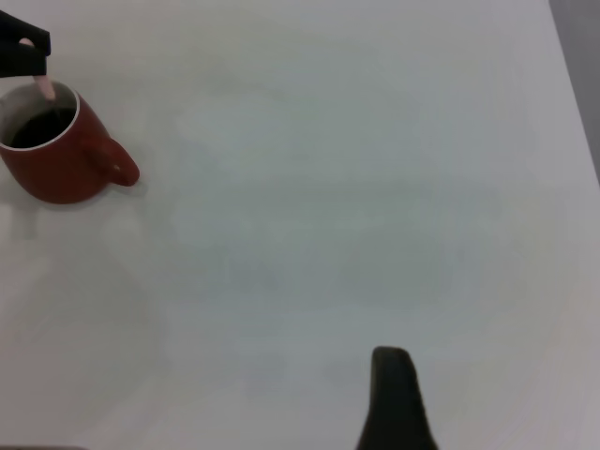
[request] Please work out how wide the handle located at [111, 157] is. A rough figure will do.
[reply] 3 centimeters
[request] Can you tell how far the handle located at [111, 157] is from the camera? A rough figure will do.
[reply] 52 centimeters
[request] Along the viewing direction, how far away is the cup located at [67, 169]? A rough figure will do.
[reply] 53 centimeters
